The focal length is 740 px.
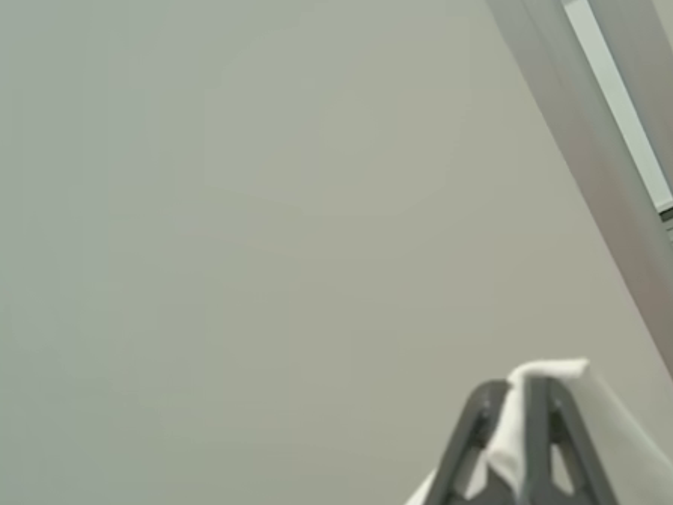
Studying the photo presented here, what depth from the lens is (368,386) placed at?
22.43 inches

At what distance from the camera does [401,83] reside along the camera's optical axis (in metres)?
0.481

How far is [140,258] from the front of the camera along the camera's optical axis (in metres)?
0.610

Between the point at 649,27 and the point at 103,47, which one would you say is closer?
the point at 649,27

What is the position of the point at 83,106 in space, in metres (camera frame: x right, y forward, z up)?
(-0.170, 0.580, 0.100)

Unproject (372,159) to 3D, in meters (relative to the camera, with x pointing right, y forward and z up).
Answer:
(0.027, 0.506, 0.061)

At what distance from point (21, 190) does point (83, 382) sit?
0.165 m

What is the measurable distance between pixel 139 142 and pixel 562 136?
297mm

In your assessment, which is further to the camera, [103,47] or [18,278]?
[18,278]

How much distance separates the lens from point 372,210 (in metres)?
0.519

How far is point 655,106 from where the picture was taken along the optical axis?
0.423 metres

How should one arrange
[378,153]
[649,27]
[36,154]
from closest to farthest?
[649,27], [378,153], [36,154]

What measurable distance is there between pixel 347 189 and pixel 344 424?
19.1cm

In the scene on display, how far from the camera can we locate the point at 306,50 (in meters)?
0.500

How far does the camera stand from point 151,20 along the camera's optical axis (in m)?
0.534

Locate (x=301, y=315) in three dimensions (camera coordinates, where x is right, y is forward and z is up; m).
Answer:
(-0.023, 0.572, -0.048)

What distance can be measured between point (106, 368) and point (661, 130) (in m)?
0.480

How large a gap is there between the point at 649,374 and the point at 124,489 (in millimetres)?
485

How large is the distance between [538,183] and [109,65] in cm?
30.2

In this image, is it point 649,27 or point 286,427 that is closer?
point 649,27

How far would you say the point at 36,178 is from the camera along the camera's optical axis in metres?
0.621

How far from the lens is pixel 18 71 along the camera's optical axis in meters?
0.591

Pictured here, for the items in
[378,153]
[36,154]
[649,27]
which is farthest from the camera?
[36,154]
